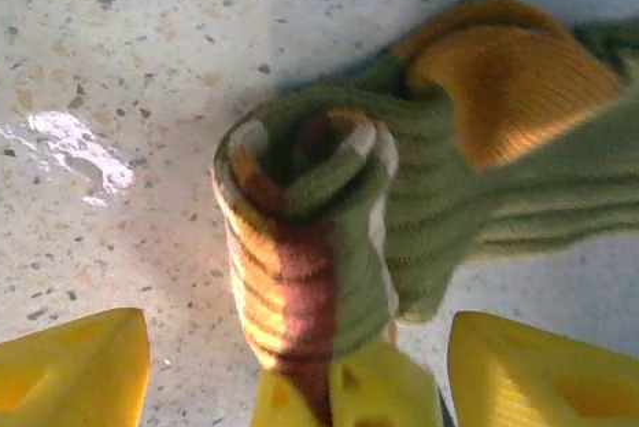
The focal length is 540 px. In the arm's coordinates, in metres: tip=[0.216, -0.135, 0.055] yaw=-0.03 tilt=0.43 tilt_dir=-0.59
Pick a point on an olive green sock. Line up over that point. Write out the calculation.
Olive green sock: at (454, 158)
Going straight down, the gripper lands at: (267, 268)
Offset right in the image ~ 0.055 m
Offset up in the image ~ -0.003 m
Image right, in the arm's axes = (cos(yaw), sin(yaw)) = (cos(-0.03), sin(-0.03)) = (1.000, -0.030)
Image up, in the arm's axes = (-sin(yaw), cos(yaw)) = (0.030, 1.000)
Move = offset right * image right + offset up * image up = 0.055 * (1.000, -0.030) + (-0.003) * (0.030, 1.000) = (0.055, -0.005) m
Target = tip + move = (0.216, -0.135) + (0.055, -0.005) = (0.271, -0.140) m
Distance to move = sqrt(0.055**2 + (-0.005)**2) = 0.055 m
Lined up to begin with (within 0.02 m)? 0.055 >= 0.02, so no
